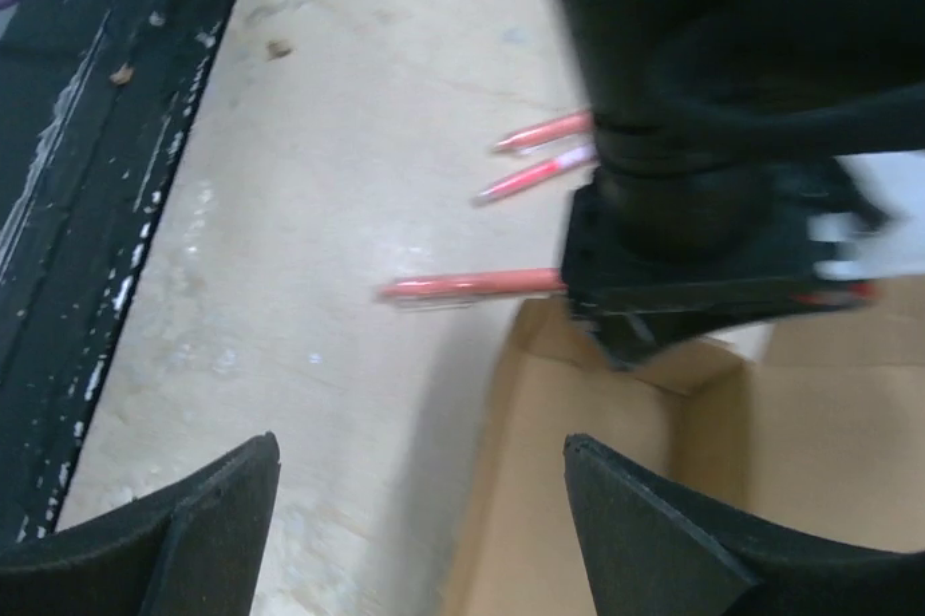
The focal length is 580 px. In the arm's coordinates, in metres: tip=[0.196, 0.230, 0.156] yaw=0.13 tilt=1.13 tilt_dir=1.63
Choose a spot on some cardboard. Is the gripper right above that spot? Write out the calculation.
Cardboard: at (826, 435)
Spot straight below the gripper: (376, 515)
Offset right in the image ≈ 0.185 m
Offset up in the image ≈ 0.025 m
Image right, in the arm's axes = (cos(yaw), sin(yaw)) = (cos(0.13), sin(0.13)) = (0.992, 0.130)
Image up, in the arm's axes = (-sin(yaw), cos(yaw)) = (-0.130, 0.992)
Move = offset right × image right + offset up × image up = 0.185 × (0.992, 0.130) + 0.025 × (-0.130, 0.992) = (0.180, 0.049) m
Goal = tip + move = (0.196, 0.230) + (0.180, 0.049) = (0.376, 0.279) m
Length of the move = √(0.180² + 0.049²) = 0.187 m
Lined up (within 0.02 m)? 0.187 ≥ 0.02, so no
